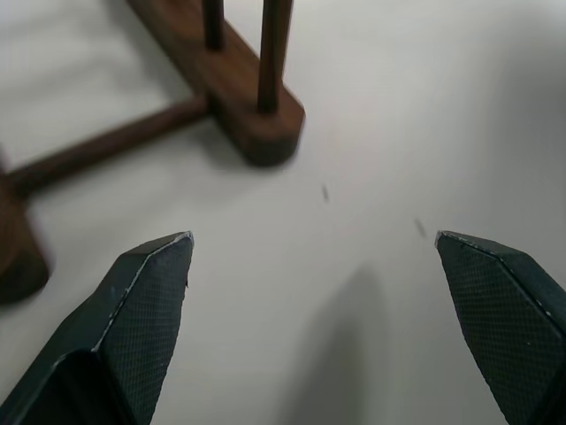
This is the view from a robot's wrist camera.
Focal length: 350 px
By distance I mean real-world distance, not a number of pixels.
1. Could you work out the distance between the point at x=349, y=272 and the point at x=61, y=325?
8.1 centimeters
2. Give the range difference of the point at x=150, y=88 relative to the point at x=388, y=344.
4.2 centimeters
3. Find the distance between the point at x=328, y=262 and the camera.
11.7 centimeters
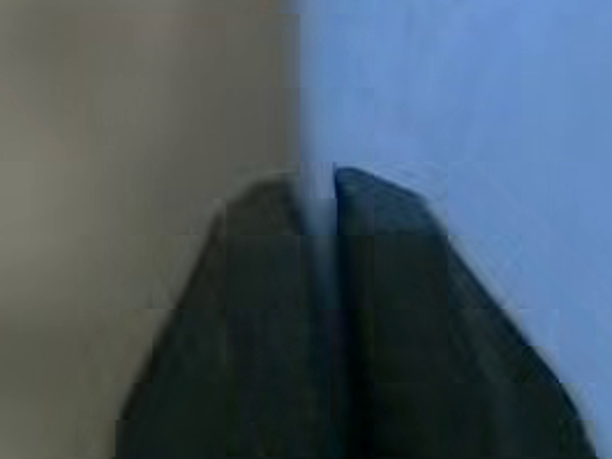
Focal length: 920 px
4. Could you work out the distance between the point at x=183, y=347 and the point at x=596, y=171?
7.0 centimeters
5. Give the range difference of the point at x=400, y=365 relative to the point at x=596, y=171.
-5.0 centimeters
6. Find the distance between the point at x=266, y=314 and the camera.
7.1 centimeters
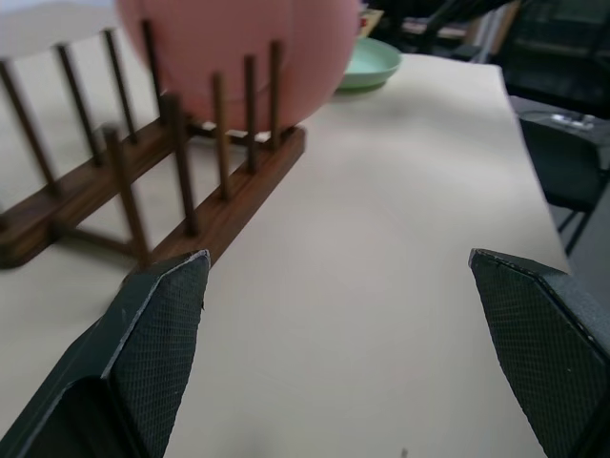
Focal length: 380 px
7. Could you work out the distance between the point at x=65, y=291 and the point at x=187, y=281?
14.1 centimeters
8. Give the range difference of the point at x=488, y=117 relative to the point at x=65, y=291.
23.0 centimeters
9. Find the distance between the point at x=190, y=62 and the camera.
27.3 centimeters
